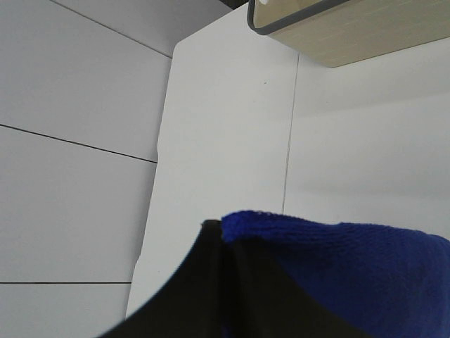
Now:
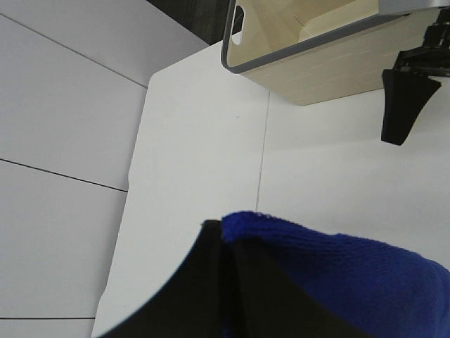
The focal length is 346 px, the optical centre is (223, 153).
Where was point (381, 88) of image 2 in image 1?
[422, 43]
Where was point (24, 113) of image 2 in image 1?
[54, 87]
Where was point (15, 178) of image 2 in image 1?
[49, 151]
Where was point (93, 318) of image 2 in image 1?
[130, 283]
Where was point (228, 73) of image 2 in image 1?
[255, 35]
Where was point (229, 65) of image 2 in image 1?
[256, 26]
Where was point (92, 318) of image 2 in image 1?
[128, 283]
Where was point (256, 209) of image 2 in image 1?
[285, 177]
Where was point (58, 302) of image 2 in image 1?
[96, 267]
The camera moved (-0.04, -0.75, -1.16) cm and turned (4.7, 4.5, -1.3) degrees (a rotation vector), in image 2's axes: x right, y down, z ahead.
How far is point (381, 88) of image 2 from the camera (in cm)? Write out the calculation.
Match in image 1: (422, 43)
Lens distortion: small
With the camera's turn undone = (422, 43) rotated by (-4.7, -4.5, 1.3) degrees = (386, 81)
Disparity in y = 81 - 88 = -7 px, too small to triangulate
Estimated depth ~ 62.5 cm
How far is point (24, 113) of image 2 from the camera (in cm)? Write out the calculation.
Match in image 1: (54, 87)
Lens distortion: small
With the camera's turn undone = (54, 87) rotated by (-4.7, -4.5, 1.3) degrees = (23, 110)
Disparity in y = 110 - 113 = -3 px, too small to triangulate
Estimated depth ~ 98.9 cm
